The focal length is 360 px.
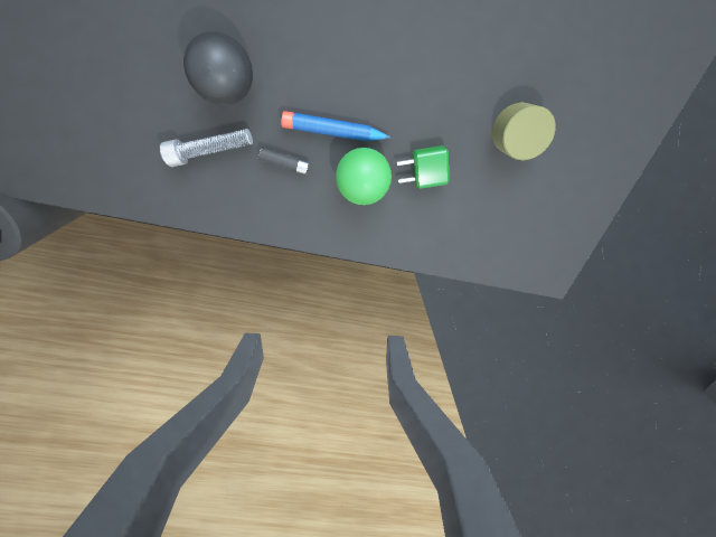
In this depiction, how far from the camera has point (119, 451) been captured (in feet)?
1.75

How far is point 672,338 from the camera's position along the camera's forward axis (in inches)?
55.78

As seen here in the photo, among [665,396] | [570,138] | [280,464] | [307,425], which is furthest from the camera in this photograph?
[665,396]

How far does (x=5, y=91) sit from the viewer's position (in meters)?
0.34

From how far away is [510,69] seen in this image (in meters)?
0.34

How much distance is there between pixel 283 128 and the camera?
1.200 ft

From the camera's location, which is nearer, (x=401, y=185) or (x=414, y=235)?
(x=401, y=185)

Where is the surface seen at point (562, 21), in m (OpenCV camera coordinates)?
(0.187, -0.226, 0.326)

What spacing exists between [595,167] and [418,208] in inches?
7.83

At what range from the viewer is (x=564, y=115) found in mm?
367

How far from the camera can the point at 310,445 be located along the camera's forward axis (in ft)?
2.00

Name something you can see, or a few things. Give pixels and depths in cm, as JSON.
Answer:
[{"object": "bolt", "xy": [203, 147], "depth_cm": 35.5}, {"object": "battery", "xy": [283, 160], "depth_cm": 36.9}, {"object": "marker", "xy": [330, 126], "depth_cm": 35.2}, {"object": "cylinder", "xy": [524, 131], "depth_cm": 34.3}, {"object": "ball", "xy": [364, 176], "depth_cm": 33.7}, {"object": "charger", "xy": [429, 167], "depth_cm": 36.8}]

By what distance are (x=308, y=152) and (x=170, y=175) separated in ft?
0.50

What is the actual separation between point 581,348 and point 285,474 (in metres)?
1.33

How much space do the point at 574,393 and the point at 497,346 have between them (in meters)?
0.49

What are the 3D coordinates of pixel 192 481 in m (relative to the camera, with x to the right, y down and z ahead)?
(-0.241, 0.312, 0.521)

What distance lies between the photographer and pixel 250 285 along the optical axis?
3.137 ft

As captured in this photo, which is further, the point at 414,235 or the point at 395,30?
the point at 414,235
